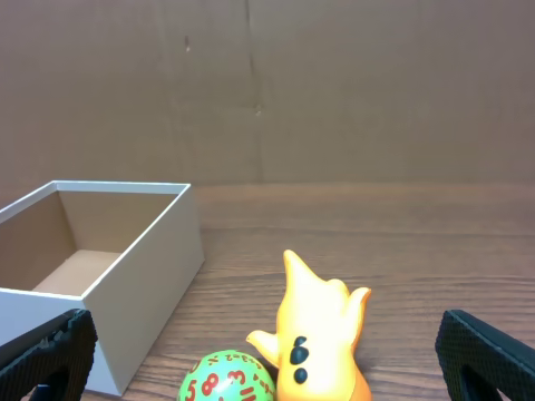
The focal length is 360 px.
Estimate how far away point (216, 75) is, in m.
0.57
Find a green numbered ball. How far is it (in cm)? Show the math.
Pixel: (229, 378)
Opposite edges: (186, 375), (268, 375)
Size in pixels = 268 - 186 = 82 px
True size ≈ 5.2 cm
Depth = focal length × true size / size in pixels = 360 × 5.2 / 82 = 22.8 cm
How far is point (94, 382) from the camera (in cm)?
28.3
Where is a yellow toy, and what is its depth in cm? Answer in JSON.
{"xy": [319, 332], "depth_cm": 25.1}
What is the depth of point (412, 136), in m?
0.57
